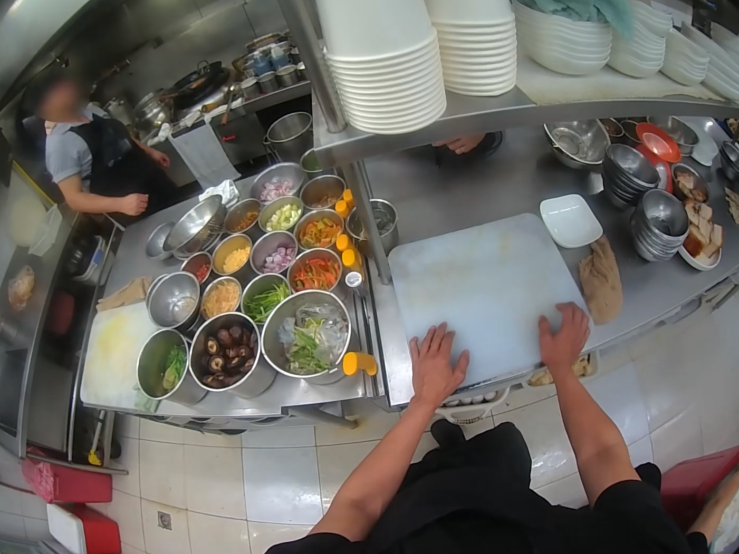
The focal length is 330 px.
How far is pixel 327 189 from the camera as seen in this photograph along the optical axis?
34.71 inches

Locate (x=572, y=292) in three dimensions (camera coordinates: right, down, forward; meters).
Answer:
(0.438, 0.038, 0.597)

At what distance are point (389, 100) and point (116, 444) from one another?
2025 millimetres

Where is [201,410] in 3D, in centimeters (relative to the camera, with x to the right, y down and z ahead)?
(-39.9, 33.1, 66.1)

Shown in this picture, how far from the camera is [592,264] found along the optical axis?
24.31 inches

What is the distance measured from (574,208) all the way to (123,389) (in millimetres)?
1271

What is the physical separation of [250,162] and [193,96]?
560 mm

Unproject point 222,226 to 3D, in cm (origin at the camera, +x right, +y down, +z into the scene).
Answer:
(-39.5, -13.4, 80.1)

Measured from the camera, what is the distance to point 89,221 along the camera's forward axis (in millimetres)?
1518

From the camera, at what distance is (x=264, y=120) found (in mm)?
1496

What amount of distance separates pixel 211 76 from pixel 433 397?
1.981 m

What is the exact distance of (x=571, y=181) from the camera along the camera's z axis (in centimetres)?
81.2

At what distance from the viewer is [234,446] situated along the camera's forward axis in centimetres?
130.3

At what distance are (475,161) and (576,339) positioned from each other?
593 millimetres

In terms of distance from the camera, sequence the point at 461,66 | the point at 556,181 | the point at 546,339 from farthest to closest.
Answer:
the point at 556,181 → the point at 546,339 → the point at 461,66

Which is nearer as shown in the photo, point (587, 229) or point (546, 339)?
point (546, 339)

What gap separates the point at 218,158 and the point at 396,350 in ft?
5.328

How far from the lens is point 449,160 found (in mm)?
877

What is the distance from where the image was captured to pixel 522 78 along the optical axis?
1.276ft

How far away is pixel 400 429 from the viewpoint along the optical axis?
18.42 inches

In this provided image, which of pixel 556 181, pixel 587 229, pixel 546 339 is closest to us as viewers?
pixel 546 339

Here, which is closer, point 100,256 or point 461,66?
point 461,66

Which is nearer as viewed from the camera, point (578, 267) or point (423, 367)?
point (423, 367)
